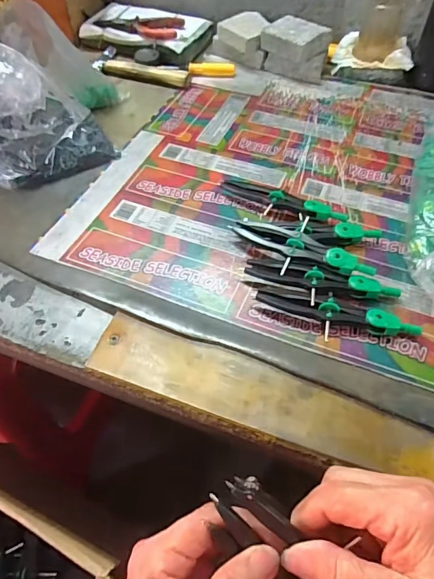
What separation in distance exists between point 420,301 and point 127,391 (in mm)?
271

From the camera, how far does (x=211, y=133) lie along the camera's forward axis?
546 millimetres

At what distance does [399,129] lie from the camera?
1.817ft

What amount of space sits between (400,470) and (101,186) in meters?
0.406

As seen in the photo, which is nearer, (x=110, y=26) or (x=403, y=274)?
(x=403, y=274)

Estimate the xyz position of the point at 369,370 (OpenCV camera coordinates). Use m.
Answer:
(0.122, 0.064, 0.333)

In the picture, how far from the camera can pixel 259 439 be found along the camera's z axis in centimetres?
31.1

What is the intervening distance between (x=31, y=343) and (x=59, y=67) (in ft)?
1.023

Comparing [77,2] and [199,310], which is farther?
[77,2]

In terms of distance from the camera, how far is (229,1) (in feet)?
2.273

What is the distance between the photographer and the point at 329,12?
661 mm

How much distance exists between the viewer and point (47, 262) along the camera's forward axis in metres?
0.408

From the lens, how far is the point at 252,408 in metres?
0.316

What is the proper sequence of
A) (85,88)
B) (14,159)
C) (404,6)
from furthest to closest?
(404,6), (85,88), (14,159)

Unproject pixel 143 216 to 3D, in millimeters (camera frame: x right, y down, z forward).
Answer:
(-79, -79, 450)

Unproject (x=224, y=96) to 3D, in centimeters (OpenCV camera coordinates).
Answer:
(1.2, -28.1, 60.8)

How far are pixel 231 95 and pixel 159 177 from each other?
212 mm

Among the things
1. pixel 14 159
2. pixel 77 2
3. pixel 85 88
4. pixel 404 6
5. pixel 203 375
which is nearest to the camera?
pixel 203 375

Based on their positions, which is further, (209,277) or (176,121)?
(176,121)

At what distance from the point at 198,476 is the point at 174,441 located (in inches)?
3.49

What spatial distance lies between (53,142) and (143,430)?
61.7 centimetres

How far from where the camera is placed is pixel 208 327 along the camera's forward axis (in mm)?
358

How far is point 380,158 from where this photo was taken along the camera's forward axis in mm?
514
